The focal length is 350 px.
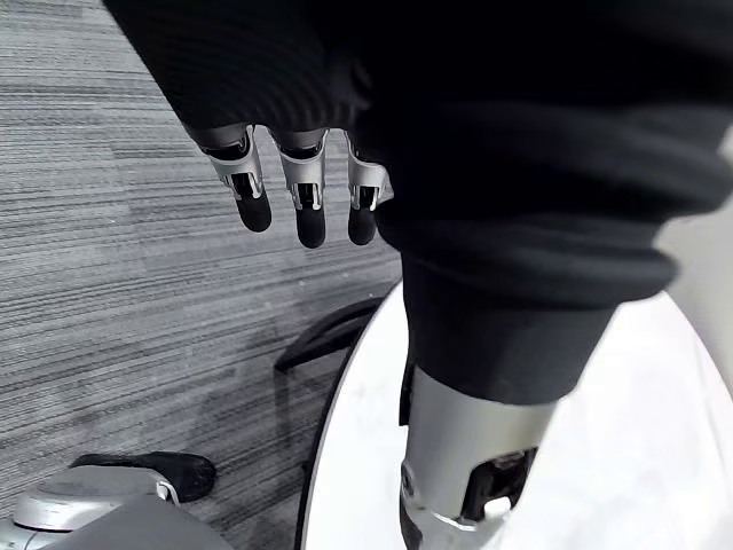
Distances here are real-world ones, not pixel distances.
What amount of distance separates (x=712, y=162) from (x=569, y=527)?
0.413 meters

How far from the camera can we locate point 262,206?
0.172m

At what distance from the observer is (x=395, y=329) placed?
306 millimetres

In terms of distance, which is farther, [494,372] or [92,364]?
[92,364]

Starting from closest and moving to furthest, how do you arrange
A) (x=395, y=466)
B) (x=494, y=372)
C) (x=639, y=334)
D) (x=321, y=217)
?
(x=494, y=372) < (x=321, y=217) < (x=395, y=466) < (x=639, y=334)

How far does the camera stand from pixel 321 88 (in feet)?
0.225

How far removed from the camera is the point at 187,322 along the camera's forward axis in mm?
579

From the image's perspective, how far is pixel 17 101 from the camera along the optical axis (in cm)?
54.9

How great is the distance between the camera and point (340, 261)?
2.438ft

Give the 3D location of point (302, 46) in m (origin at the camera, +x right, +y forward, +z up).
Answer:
(-0.013, 0.060, 0.042)

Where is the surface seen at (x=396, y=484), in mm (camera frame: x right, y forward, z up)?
(16, 268, -151)

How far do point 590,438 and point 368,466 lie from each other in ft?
0.908

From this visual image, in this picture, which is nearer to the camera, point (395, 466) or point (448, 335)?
point (448, 335)

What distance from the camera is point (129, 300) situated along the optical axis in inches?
21.69

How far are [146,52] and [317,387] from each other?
634 millimetres

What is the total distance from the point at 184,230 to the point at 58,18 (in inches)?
17.80

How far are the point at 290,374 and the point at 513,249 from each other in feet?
2.072

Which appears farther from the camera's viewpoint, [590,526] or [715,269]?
[715,269]

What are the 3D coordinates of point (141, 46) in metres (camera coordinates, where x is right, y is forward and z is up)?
(-0.045, 0.066, 0.046)

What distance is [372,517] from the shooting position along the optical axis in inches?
10.02

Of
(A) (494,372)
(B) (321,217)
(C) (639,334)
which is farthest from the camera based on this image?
(C) (639,334)

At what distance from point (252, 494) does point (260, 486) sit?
0.61 inches

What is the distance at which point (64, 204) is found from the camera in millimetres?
546
